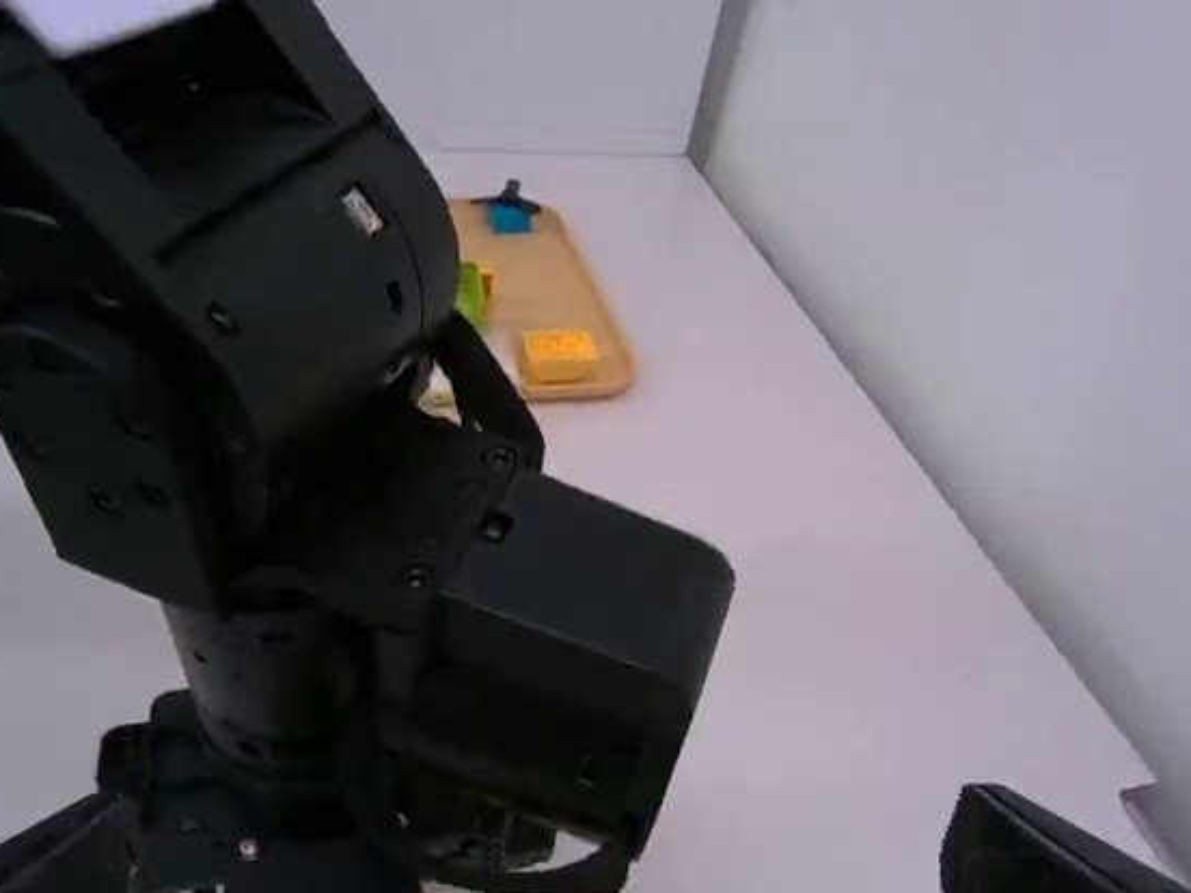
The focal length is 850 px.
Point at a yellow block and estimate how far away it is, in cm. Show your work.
Pixel: (555, 356)
Edges: (521, 355), (598, 355)
Span in pixels = 598 - 521 = 77 px
Real span ≈ 5.3 cm
Distance from the camera = focal length · real span / span in pixels = 850 · 5.3 / 77 = 58.5 cm
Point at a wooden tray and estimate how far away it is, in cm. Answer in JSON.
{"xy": [546, 290], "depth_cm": 67.0}
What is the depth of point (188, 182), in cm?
12.2
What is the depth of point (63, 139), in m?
0.109
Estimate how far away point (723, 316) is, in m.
0.683
